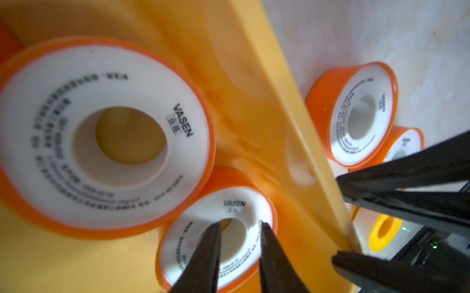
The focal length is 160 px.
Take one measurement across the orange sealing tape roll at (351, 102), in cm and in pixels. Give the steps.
Actual size ≈ 7.0 cm
Opposite edges: (341, 67), (376, 153)
Size in pixels = sqrt((376 - 341)^2 + (153 - 67)^2) = 93 px
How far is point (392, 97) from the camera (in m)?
0.118
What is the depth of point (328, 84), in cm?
10.8
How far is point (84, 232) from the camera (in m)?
0.062
